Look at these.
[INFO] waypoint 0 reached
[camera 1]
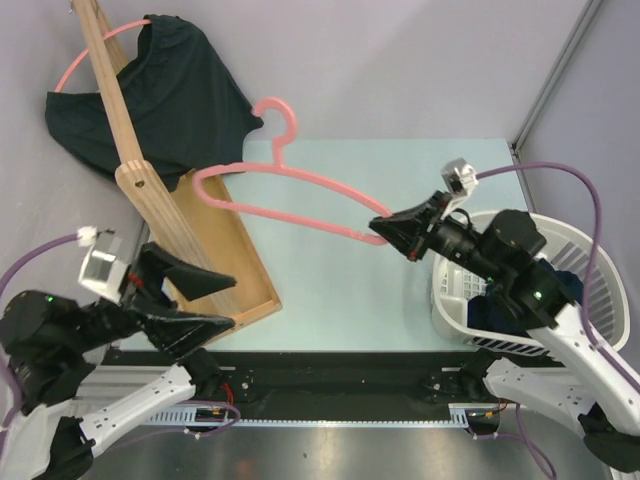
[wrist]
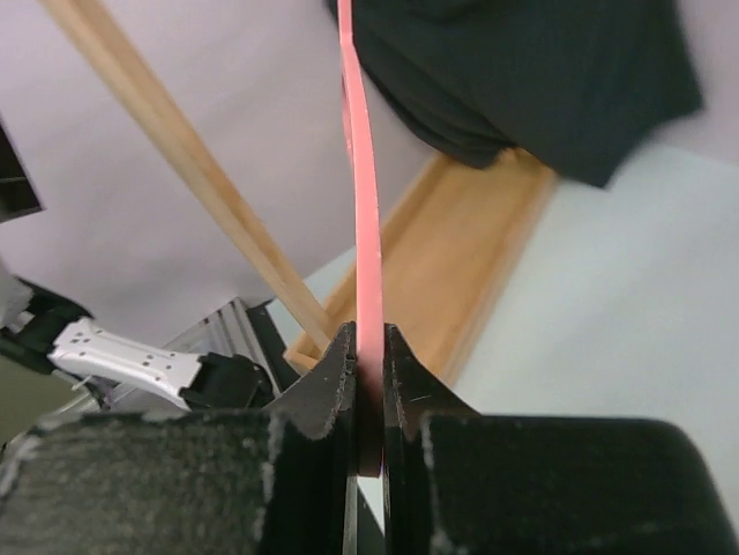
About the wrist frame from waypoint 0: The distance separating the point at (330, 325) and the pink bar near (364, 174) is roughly 0.398 metres.
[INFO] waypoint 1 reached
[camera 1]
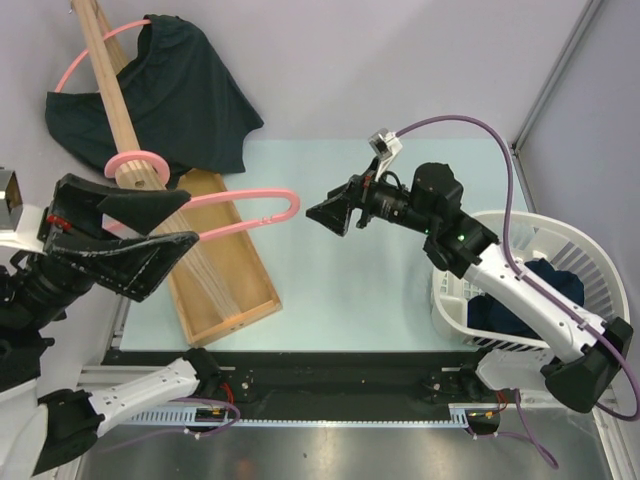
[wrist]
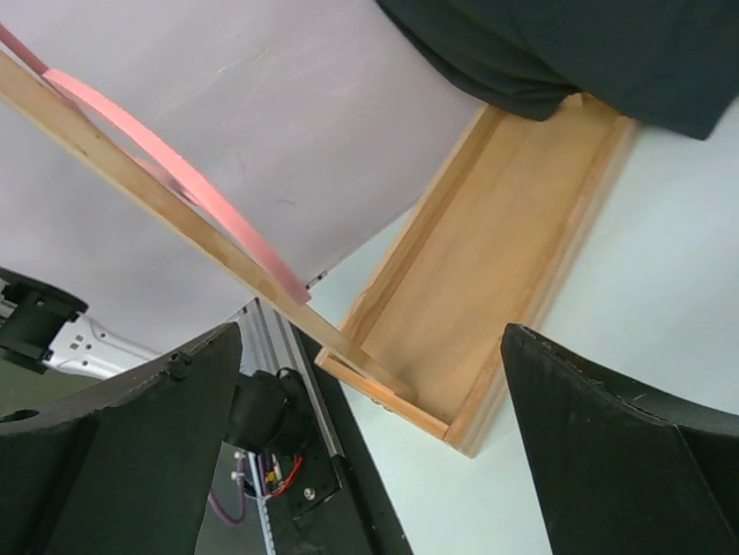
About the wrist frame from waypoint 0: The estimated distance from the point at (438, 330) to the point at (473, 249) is 0.164 metres.
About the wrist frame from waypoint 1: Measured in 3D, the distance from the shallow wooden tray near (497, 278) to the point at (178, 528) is 0.539 metres.
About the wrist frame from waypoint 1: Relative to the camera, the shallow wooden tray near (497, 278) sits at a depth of 0.596 metres.
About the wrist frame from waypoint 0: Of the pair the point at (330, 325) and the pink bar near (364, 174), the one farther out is the point at (330, 325).
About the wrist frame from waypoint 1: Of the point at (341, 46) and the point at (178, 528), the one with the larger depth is the point at (341, 46).
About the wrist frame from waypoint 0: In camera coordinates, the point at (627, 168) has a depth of 0.741 metres.
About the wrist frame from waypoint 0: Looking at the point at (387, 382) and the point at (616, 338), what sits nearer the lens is the point at (387, 382).
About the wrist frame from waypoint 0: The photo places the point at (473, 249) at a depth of 0.738 metres.
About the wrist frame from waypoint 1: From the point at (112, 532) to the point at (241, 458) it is 0.626 metres.
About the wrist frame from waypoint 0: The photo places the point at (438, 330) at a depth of 0.656 metres.
